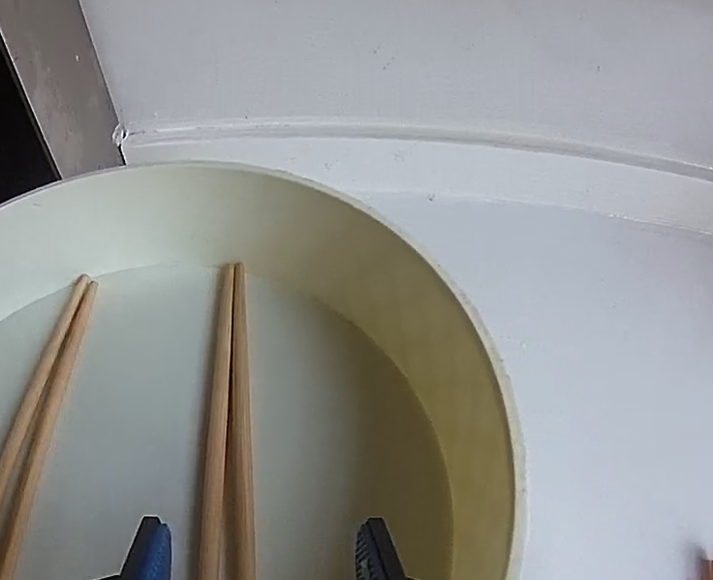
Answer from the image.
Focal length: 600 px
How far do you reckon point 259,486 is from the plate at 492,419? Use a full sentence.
The estimated distance from the plate at 492,419 to point 259,486 is 3.5 inches.
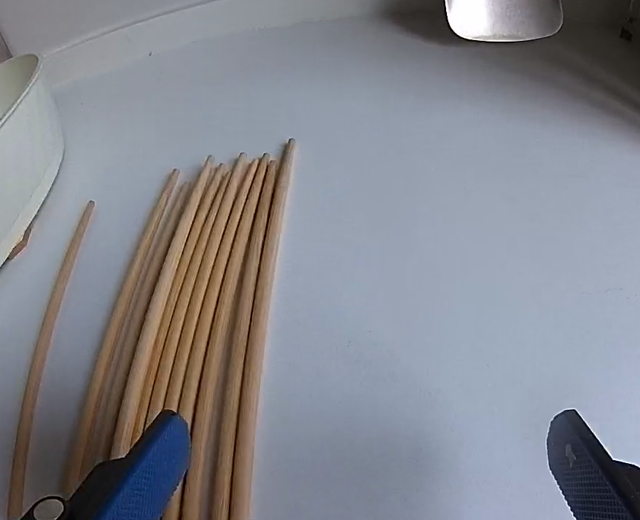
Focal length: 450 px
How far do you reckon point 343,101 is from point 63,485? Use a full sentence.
The estimated distance from point 63,485 to point 343,101 is 10.7 inches.
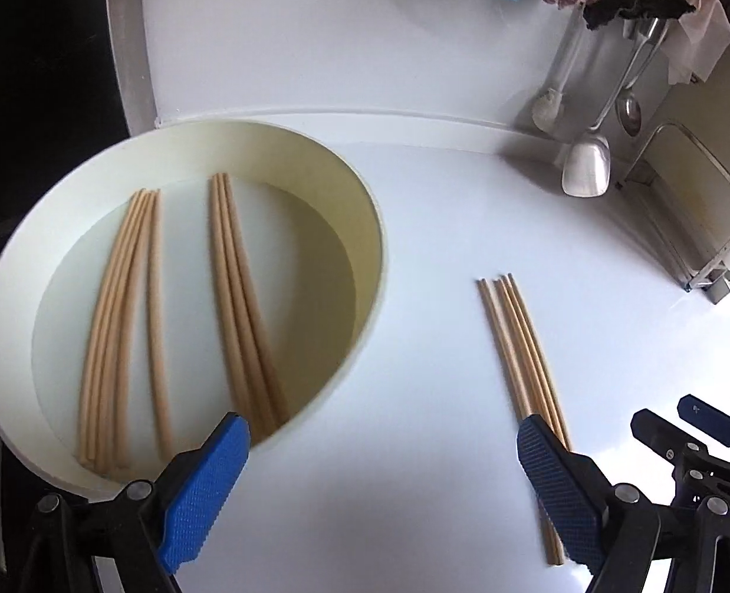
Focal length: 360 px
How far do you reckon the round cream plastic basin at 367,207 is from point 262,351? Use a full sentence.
The estimated distance from point 262,351 to the round cream plastic basin at 367,207 is 4.3 inches.
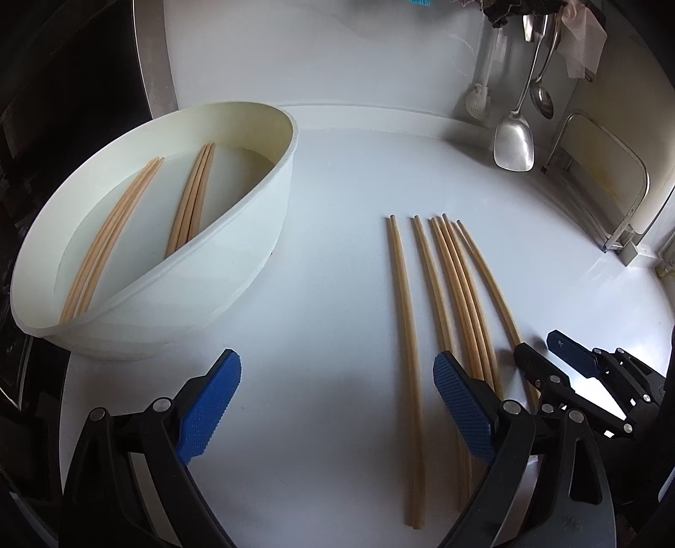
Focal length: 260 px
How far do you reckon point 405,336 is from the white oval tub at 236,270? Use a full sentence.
The estimated distance from the white oval tub at 236,270 to point 405,336 is 4.4 inches.
